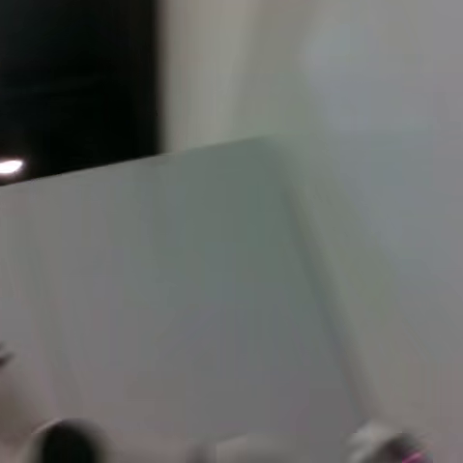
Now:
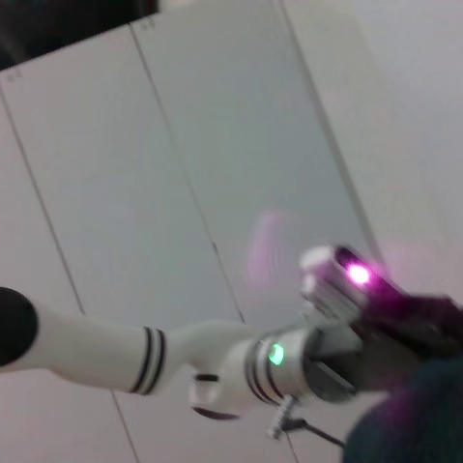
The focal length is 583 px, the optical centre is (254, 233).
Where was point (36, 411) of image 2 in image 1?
out of view
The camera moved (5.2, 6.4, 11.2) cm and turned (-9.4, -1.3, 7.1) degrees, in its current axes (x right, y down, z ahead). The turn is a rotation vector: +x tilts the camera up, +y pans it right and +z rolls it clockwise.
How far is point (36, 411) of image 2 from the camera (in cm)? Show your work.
Match in image 1: out of view, so can't triangulate
Depth by eye: about 147.8 cm
